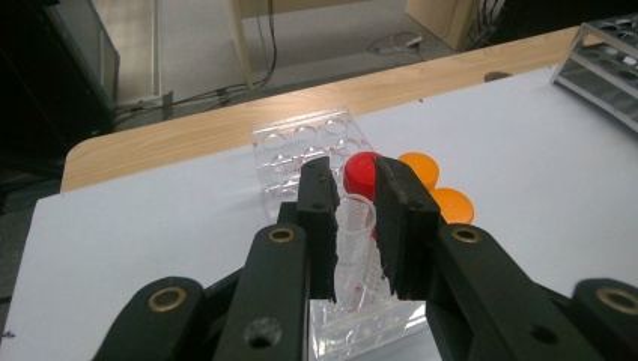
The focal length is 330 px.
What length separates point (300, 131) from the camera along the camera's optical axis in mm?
245

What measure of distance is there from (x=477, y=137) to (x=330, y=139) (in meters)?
0.19

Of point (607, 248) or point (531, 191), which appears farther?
point (531, 191)

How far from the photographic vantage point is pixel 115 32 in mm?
2012

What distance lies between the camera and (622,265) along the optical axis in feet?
0.81

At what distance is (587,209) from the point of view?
0.28m

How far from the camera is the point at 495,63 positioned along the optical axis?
472mm

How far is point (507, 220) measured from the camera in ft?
0.90

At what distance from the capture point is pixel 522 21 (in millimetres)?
1290

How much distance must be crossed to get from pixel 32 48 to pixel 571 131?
52.74 inches

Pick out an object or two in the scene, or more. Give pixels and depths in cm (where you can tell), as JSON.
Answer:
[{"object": "clear rack", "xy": [301, 139]}, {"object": "clear graduated tube", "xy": [354, 248]}, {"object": "red cap", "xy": [361, 176], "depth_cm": 12.8}]

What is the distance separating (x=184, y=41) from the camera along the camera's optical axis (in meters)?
1.93

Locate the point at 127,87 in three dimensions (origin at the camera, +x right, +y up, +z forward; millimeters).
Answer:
(-947, 459, 1605)

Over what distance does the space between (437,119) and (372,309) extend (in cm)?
26.4

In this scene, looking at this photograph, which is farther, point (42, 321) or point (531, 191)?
point (531, 191)

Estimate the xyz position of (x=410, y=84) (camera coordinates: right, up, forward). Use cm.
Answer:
(12.4, 12.9, 44.1)

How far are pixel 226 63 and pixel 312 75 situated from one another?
48.5 cm

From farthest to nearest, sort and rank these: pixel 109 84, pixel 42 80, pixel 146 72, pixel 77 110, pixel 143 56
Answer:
pixel 143 56 → pixel 146 72 → pixel 109 84 → pixel 77 110 → pixel 42 80
